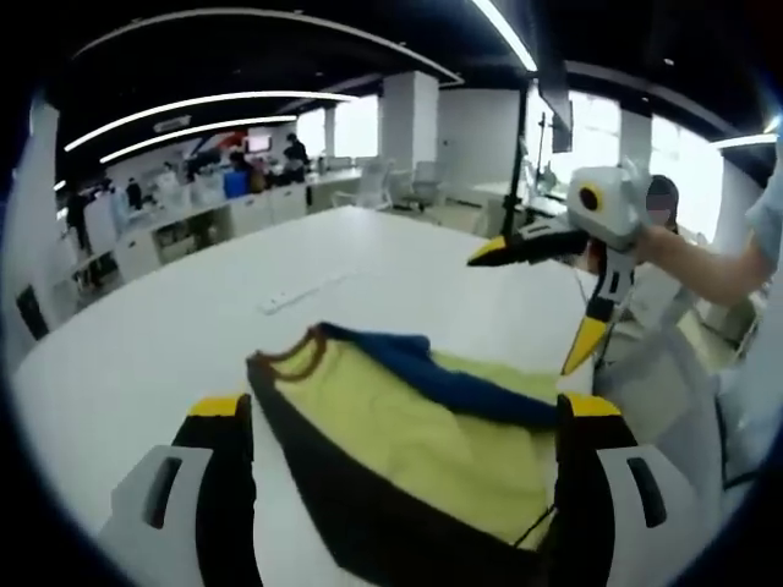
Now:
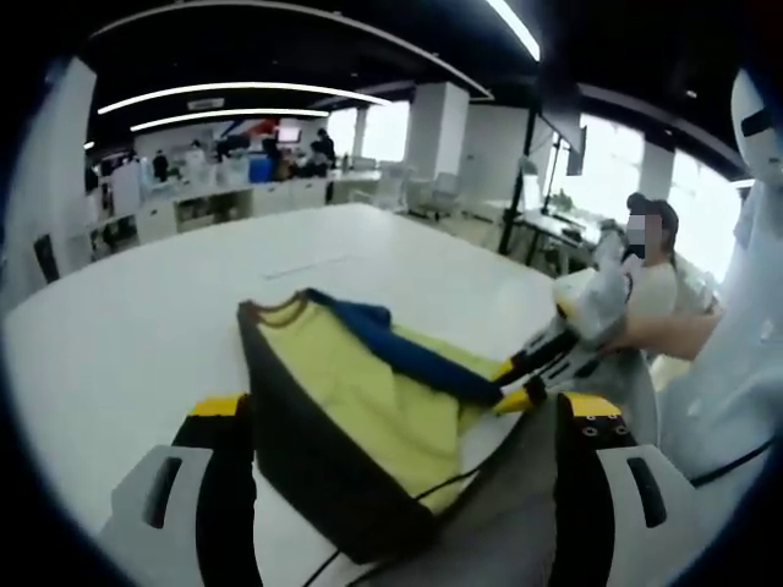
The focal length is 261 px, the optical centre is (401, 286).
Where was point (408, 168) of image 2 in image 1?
[387, 161]
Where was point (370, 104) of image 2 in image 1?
[338, 102]
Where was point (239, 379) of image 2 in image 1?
[272, 458]
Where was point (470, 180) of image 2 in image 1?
[448, 166]
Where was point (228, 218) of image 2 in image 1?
[209, 240]
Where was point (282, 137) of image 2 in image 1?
[252, 147]
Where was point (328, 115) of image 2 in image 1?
[296, 119]
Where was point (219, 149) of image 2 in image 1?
[190, 168]
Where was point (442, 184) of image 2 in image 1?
[421, 173]
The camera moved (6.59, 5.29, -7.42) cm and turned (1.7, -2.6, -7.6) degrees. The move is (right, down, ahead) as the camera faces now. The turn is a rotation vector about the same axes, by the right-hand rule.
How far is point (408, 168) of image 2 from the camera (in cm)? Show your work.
In image 1: (387, 161)
Lens distortion: too large to triangulate
Depth ≈ 253.3 cm
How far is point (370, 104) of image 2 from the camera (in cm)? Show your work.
In image 1: (338, 102)
Lens distortion: too large to triangulate
Depth ≈ 582.9 cm
